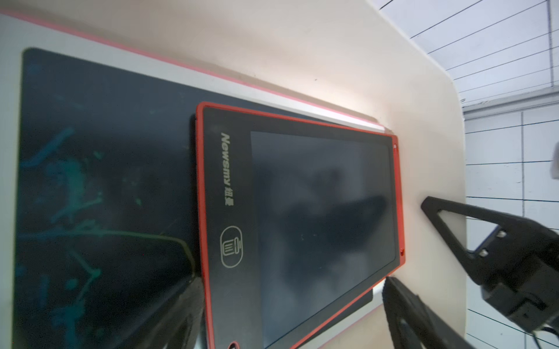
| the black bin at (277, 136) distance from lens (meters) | no black bin visible |
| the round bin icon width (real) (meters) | 0.012 |
